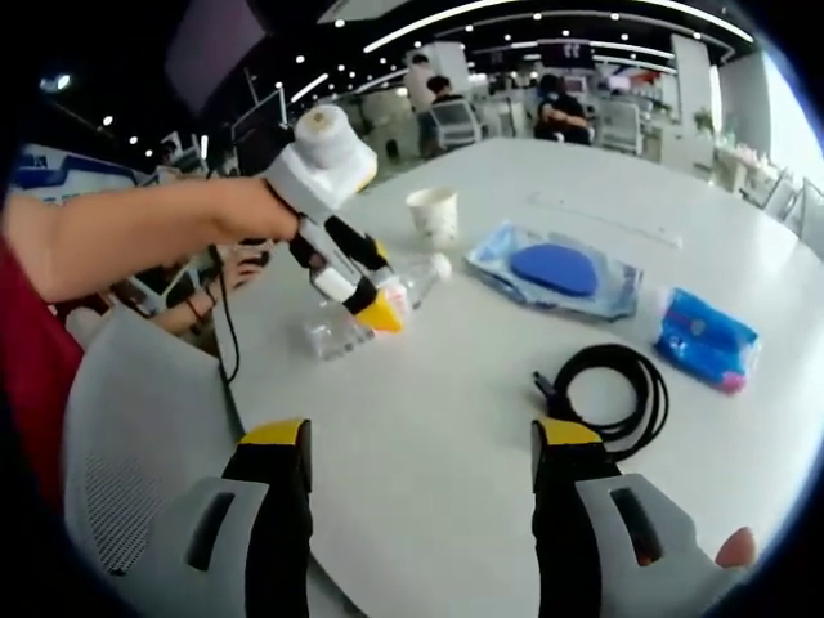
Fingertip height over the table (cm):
8.2
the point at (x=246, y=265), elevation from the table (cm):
3.0
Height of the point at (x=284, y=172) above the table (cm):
19.2
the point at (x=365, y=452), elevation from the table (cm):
0.0
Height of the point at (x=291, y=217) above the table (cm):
15.8
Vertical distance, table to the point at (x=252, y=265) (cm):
2.1
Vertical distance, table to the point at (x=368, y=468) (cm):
0.0
